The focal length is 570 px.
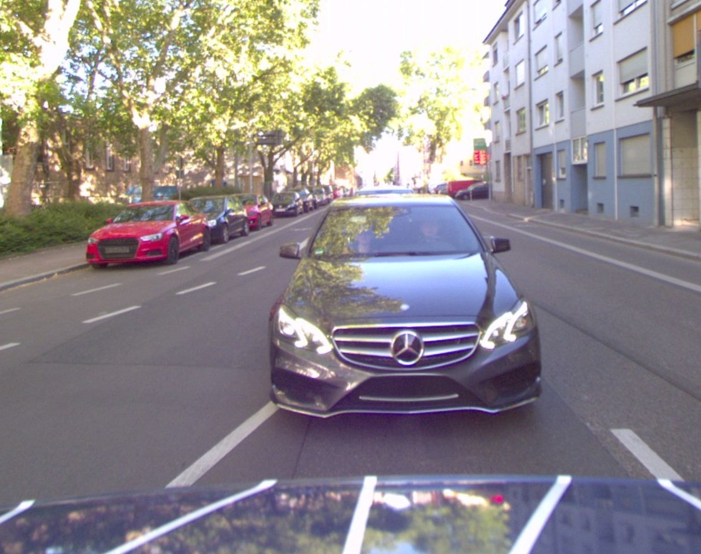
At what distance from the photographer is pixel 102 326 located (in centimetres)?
768

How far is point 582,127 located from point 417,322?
75.8ft

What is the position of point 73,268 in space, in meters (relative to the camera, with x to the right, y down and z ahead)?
(-6.19, -0.28, 13.29)

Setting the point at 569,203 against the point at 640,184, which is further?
the point at 569,203

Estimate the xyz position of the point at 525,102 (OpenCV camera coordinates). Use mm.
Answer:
(10475, -10342, 32324)

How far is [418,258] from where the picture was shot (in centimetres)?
576

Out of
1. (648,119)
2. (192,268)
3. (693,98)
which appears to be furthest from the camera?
(648,119)

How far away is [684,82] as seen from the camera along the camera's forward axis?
15291mm

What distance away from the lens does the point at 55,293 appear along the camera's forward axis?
10630 millimetres

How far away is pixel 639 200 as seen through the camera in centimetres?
1869

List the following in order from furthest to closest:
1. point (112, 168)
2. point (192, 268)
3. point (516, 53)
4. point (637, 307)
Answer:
1. point (112, 168)
2. point (516, 53)
3. point (192, 268)
4. point (637, 307)

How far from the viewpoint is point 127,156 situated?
47.7 m

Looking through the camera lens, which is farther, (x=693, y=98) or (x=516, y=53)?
(x=516, y=53)

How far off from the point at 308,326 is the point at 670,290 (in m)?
7.36

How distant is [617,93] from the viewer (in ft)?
64.1

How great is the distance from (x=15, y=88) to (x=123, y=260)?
464 cm

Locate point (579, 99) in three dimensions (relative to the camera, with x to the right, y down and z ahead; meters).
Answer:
(10.47, -8.09, 24.70)

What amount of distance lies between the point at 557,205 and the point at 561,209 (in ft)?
1.96

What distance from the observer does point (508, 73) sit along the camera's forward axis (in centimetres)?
3775

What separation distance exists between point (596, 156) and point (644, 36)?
588 centimetres

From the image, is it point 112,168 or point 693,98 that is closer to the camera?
point 693,98

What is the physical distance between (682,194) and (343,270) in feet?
48.1

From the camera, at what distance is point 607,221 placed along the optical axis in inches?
829
